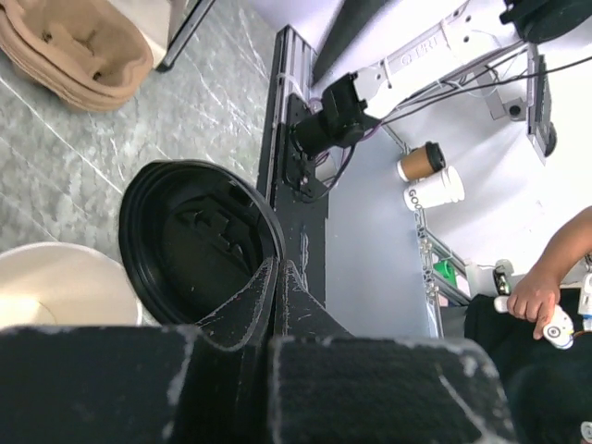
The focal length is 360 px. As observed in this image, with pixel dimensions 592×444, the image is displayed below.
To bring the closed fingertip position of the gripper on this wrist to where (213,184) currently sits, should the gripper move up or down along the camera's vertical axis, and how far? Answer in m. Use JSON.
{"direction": "up", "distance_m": 0.036}

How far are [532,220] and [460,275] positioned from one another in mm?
769

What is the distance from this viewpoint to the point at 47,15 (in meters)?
0.308

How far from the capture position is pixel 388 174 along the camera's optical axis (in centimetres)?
90.3

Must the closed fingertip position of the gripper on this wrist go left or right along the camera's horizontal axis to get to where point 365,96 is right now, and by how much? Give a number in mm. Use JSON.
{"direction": "right", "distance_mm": 105}

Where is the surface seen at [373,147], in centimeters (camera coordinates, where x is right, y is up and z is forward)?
(19.2, 18.8, 88.7)

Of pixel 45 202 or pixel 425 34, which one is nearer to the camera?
pixel 45 202

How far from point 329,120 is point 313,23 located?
1.082 feet

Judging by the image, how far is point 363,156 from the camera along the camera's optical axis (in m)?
0.826

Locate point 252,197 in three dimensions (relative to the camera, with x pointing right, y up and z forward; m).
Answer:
(-0.020, 0.012, 0.169)

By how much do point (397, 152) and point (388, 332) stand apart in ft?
1.778

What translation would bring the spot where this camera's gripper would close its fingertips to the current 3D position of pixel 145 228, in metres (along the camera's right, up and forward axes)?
(-0.066, 0.015, 0.025)

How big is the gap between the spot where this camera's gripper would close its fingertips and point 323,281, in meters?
0.414

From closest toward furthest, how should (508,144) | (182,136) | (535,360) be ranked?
(182,136) → (535,360) → (508,144)

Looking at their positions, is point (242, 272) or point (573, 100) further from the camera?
point (573, 100)

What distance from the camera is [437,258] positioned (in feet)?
3.203

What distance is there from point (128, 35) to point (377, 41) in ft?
1.943

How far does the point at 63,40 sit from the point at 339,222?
1.530 ft

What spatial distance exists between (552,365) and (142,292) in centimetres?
89.6

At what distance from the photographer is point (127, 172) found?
1.210 ft

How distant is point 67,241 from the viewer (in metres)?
0.309

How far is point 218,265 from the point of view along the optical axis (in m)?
0.181

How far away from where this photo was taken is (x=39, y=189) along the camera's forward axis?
302mm

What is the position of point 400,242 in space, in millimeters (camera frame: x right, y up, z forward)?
(244, -42, 831)

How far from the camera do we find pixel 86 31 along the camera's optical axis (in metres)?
0.335

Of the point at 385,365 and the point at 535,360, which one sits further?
the point at 535,360

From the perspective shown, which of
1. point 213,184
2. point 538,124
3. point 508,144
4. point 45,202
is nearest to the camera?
point 213,184
